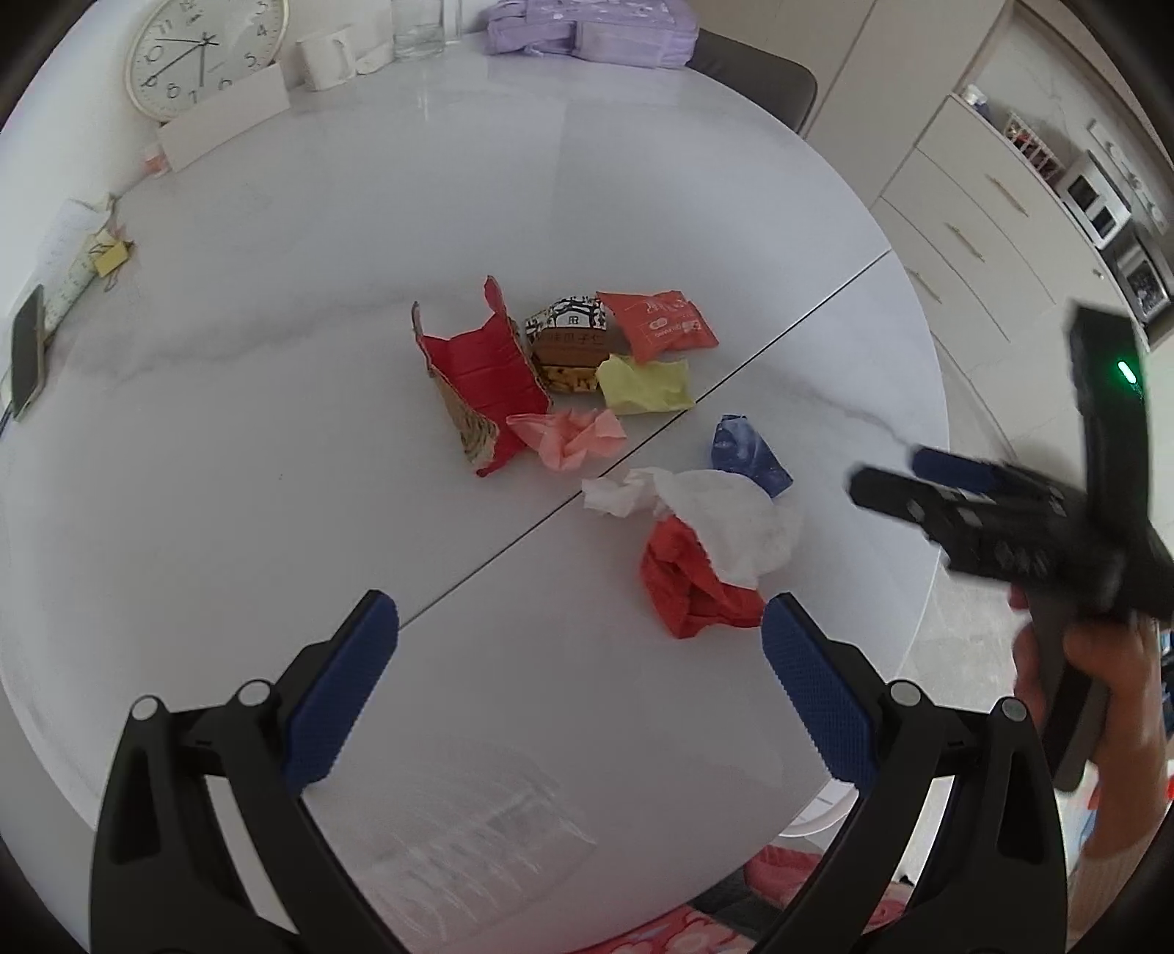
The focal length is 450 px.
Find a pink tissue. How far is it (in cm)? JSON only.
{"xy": [569, 436], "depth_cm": 23.6}
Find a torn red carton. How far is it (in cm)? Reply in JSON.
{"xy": [481, 382], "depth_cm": 22.7}
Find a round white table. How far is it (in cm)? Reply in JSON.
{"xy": [293, 293], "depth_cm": 26.7}
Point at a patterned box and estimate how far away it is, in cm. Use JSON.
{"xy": [569, 340], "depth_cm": 25.1}
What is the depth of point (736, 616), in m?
0.21
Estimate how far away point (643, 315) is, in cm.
26.3
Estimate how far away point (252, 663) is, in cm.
18.9
